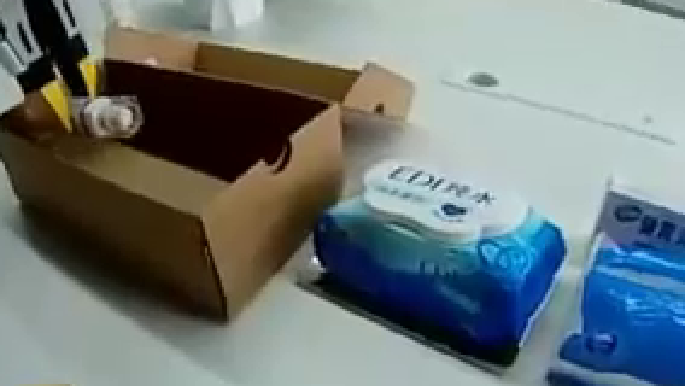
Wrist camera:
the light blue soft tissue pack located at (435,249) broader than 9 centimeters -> Yes.
